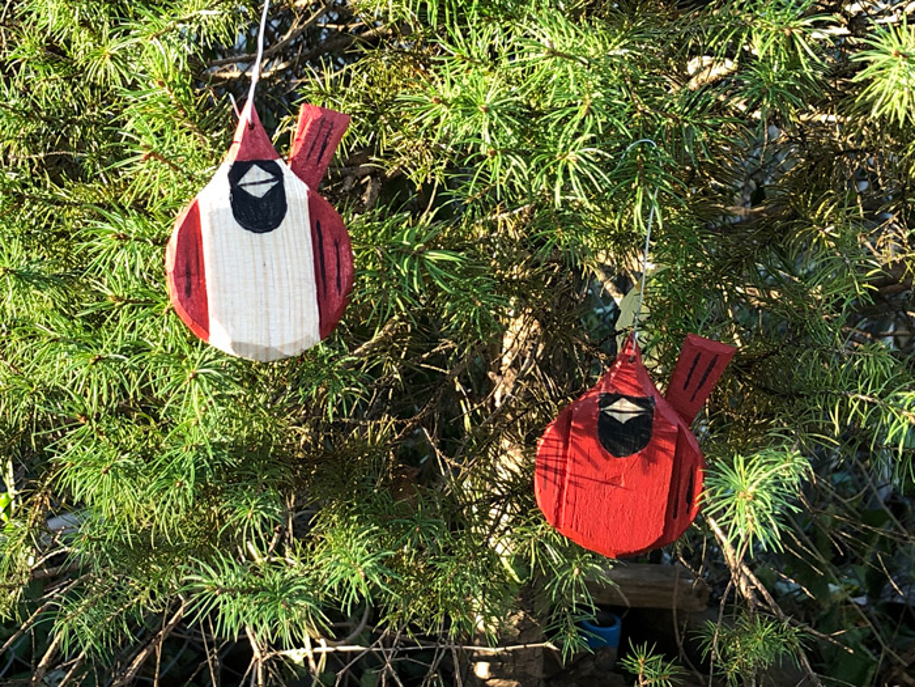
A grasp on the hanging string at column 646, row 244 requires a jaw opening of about 1 millimeter.
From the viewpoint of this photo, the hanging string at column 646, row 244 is 539 millimeters away.
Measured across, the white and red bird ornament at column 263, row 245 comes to 64 millimeters.
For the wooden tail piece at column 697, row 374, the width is 16 millimeters.
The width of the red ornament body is 62 millimeters.
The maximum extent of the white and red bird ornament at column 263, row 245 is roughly 91 millimeters.
